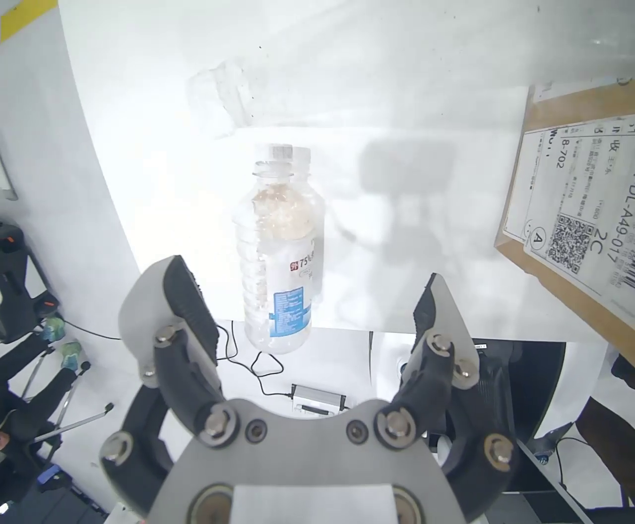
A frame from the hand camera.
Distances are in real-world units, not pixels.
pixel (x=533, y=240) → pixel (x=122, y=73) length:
35.7 centimetres
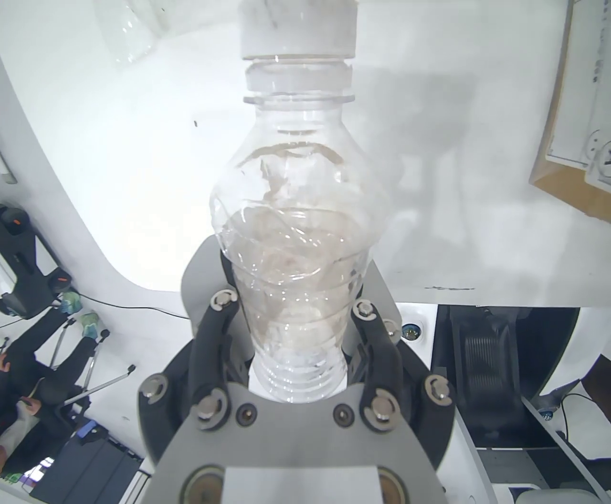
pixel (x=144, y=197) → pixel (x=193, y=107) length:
9.6 centimetres
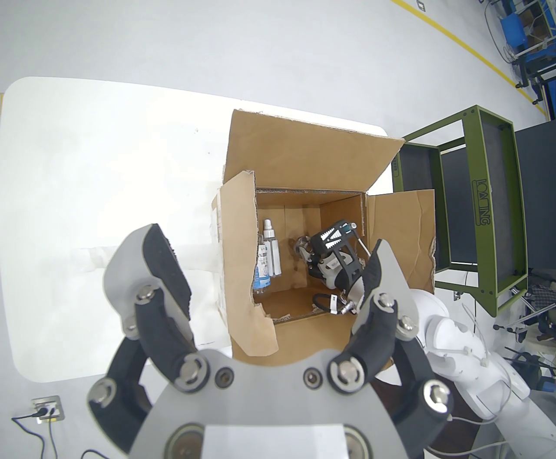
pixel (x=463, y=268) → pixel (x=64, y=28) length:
225.7 centimetres
